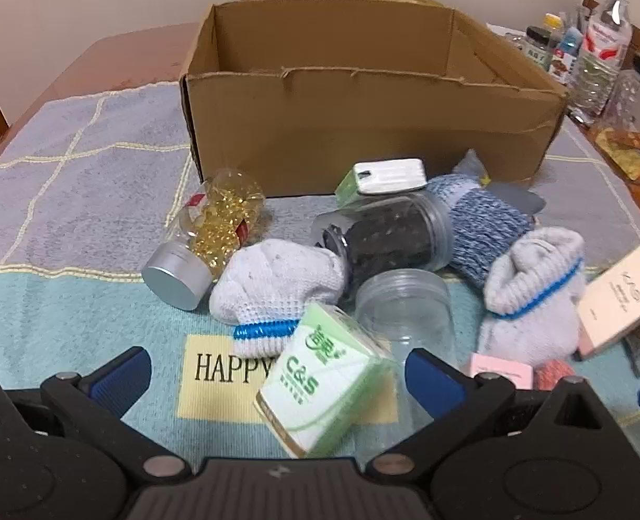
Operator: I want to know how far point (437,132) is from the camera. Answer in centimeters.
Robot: The z-distance from the camera to point (437,132) is 26.0 cm.
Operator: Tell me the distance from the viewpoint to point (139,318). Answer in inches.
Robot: The distance from the camera to point (139,318) is 8.9 in.
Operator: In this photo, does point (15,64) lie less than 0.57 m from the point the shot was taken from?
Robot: No.
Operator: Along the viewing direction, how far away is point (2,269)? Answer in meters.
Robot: Point (2,269) appears at a camera distance of 0.236 m.
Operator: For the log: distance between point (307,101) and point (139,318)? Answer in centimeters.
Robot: A straight line from point (307,101) to point (139,318) would be 17.3 cm long.
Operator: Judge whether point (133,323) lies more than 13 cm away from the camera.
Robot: Yes.
